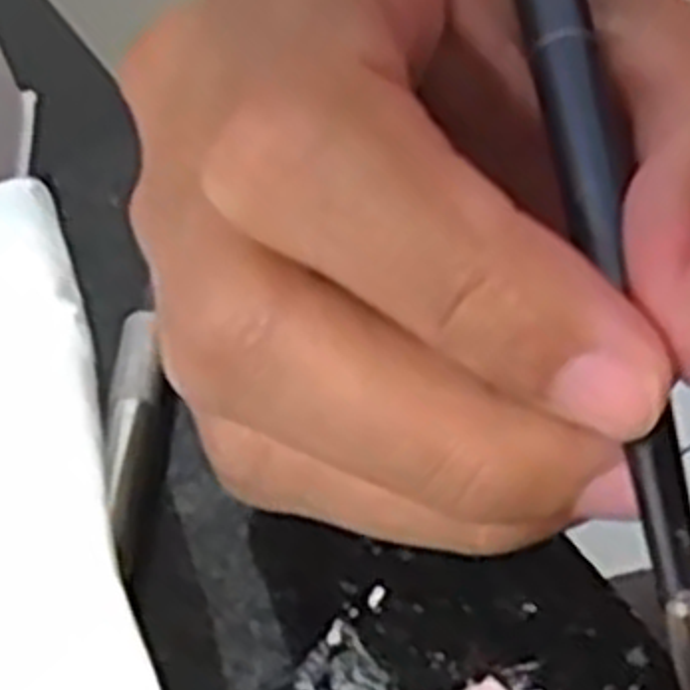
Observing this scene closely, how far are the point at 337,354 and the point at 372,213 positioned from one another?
0.017m

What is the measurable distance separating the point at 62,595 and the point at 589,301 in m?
0.068

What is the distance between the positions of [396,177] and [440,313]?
0.014 meters

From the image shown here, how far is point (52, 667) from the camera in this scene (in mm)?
147

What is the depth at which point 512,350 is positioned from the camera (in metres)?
0.129

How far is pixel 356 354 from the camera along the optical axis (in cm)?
13.5

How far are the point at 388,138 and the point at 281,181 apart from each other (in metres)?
0.011

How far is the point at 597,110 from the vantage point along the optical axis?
15.9 cm

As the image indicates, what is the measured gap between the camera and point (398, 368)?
13.5 centimetres

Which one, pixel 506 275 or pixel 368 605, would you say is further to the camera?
pixel 368 605

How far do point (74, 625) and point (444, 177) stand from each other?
2.53 inches

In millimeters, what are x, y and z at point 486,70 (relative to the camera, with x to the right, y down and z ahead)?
(18, -34, 165)

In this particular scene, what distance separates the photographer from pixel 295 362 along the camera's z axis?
0.442 feet

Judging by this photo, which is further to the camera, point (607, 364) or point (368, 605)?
point (368, 605)

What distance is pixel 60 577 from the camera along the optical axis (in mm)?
154

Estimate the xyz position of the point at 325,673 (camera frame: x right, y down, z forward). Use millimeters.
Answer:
(-3, 44, 179)

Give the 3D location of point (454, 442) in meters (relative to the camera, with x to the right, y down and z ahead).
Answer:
(0.011, 0.010, 0.135)

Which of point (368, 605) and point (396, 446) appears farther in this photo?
point (368, 605)

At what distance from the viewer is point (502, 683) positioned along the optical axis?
6.83 inches

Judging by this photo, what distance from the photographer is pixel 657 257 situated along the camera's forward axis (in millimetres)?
136
